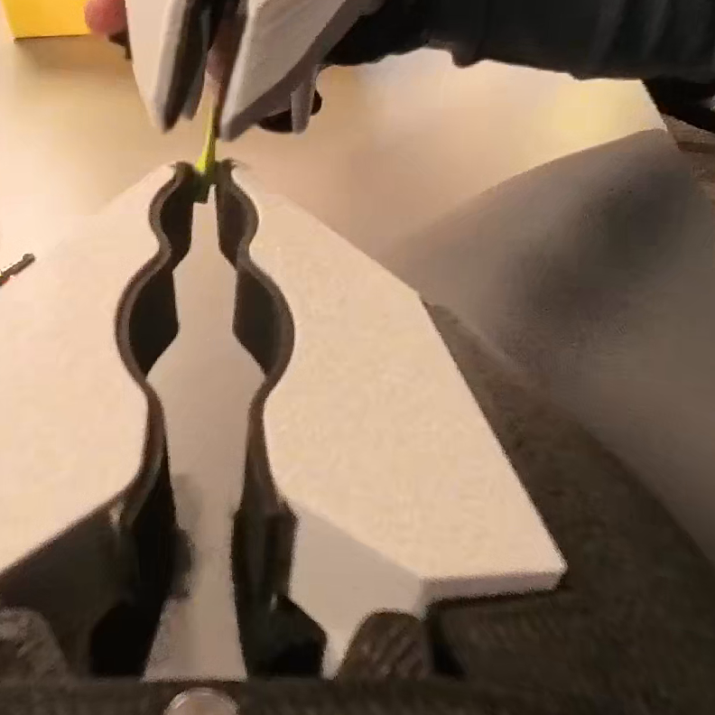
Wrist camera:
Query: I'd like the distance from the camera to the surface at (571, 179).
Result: Looks like 0.371 meters.
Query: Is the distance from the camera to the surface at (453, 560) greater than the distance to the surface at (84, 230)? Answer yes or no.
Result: No
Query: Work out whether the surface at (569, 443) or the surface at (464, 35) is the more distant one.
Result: Farther: the surface at (464, 35)
